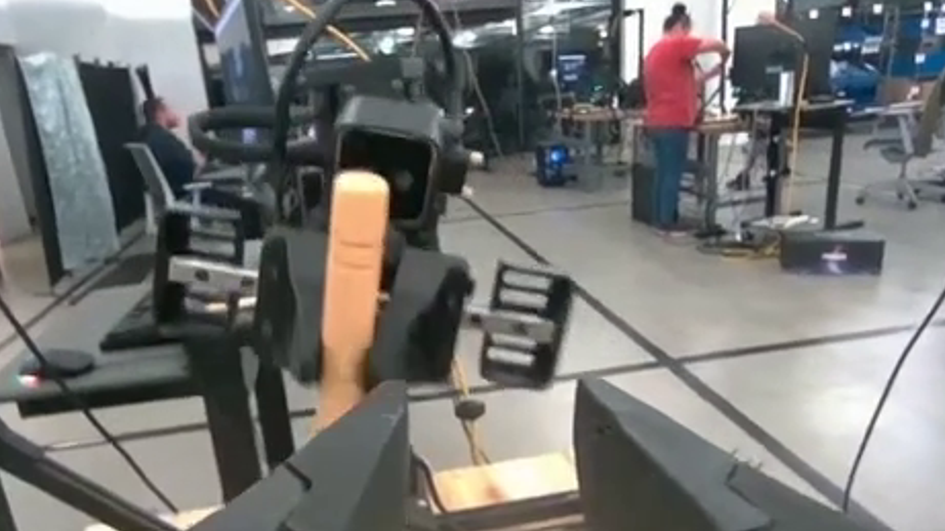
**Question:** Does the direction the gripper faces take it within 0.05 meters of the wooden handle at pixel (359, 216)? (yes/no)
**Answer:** yes

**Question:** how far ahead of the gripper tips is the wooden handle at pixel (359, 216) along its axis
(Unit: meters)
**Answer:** 0.106 meters

